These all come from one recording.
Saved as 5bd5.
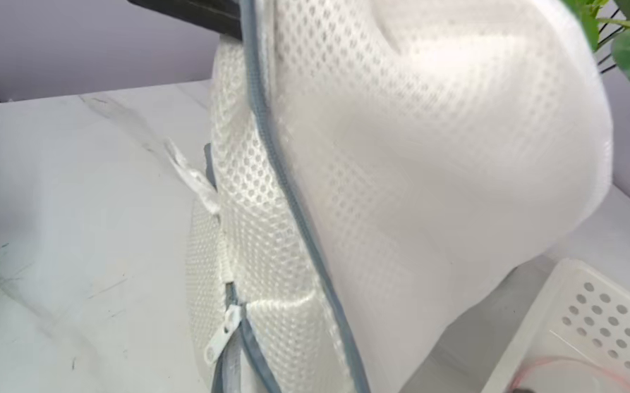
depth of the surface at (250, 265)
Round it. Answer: 18 cm
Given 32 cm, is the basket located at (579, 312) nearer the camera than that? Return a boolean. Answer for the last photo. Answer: false
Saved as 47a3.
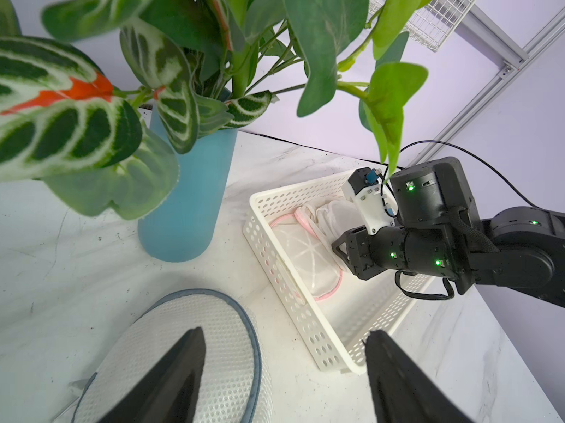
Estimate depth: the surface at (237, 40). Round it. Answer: 11 cm
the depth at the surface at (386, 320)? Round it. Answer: 36 cm
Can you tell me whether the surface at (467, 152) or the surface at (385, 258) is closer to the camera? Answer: the surface at (385, 258)
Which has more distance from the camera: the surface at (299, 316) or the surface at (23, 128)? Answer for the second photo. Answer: the surface at (299, 316)
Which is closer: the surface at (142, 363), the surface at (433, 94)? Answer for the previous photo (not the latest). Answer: the surface at (433, 94)
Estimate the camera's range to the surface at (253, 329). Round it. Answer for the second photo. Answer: 24 cm
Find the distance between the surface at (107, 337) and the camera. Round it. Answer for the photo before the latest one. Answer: 42 cm
